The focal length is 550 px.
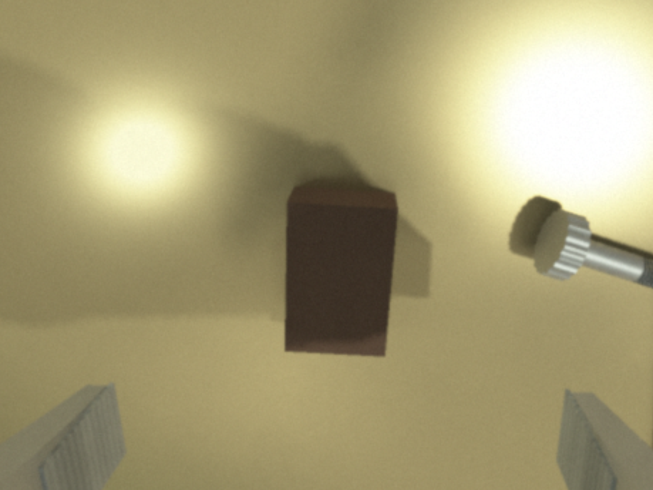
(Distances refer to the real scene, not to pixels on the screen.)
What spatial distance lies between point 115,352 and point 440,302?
105mm

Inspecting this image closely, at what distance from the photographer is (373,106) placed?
0.496ft

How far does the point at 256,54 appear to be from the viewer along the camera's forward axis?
0.149 meters

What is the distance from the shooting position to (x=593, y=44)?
141 millimetres

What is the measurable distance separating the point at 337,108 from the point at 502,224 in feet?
0.193

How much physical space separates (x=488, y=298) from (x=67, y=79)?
13.5cm

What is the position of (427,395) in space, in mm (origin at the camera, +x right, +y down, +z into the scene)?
(34, 50, 183)

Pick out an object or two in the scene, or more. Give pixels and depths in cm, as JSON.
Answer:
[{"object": "bolt", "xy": [574, 248], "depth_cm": 14.0}, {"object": "block", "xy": [339, 271], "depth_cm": 15.2}]

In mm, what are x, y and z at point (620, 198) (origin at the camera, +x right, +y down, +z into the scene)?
(86, -14, 155)

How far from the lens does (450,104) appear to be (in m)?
0.150

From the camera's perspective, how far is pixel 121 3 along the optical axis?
14.7 centimetres

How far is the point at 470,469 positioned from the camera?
7.58 inches

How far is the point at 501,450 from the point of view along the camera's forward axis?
7.44 inches

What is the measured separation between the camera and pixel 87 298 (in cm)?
17.8

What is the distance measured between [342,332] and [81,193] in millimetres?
85
